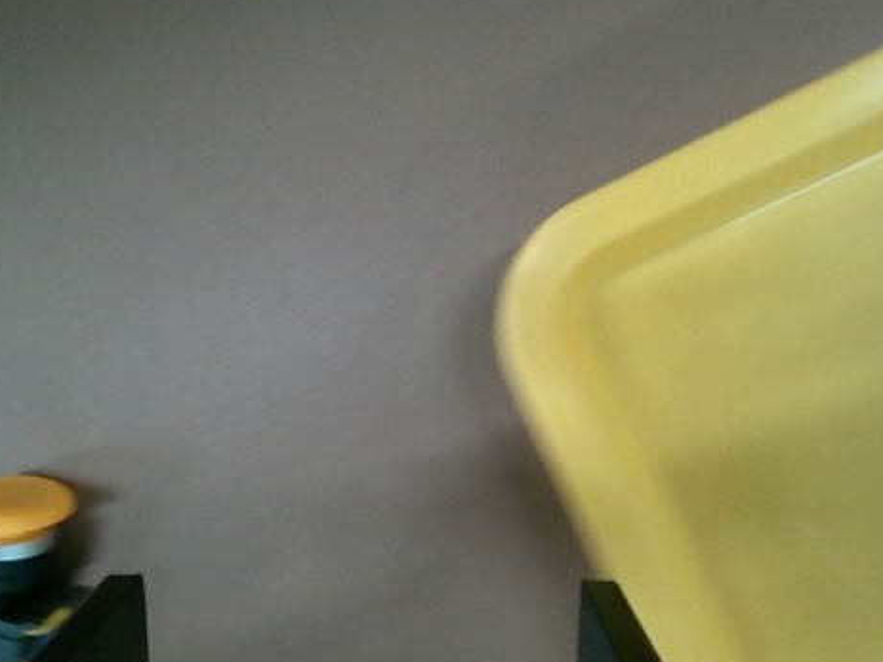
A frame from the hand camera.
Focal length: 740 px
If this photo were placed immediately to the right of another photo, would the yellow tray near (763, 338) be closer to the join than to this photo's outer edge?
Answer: No.
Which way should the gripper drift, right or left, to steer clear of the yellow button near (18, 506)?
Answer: Right.
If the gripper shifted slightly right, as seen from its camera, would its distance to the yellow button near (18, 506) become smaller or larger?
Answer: Larger.
